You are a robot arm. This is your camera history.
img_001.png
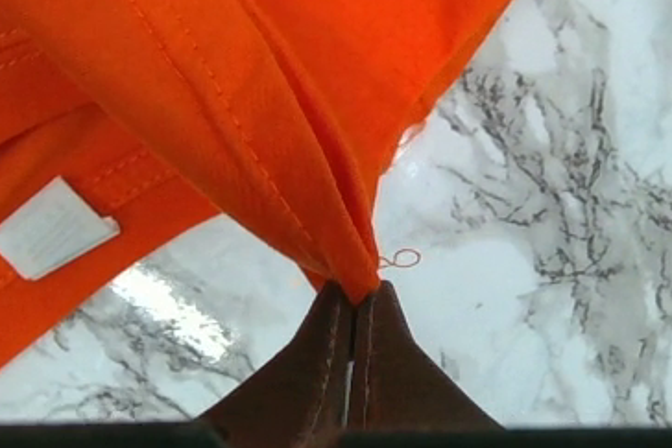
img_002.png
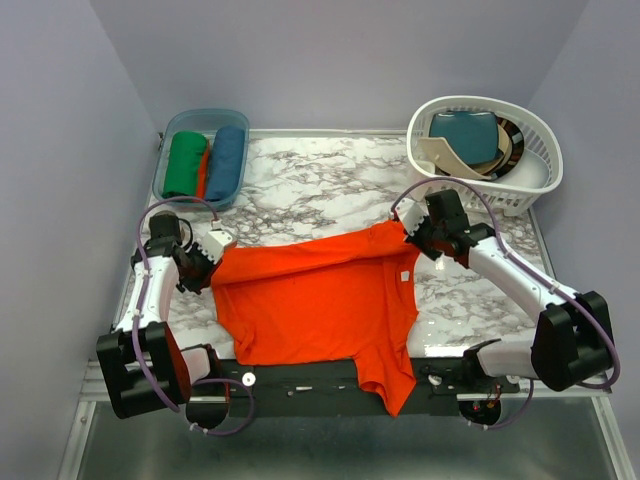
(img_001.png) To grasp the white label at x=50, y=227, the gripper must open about 26 millimeters.
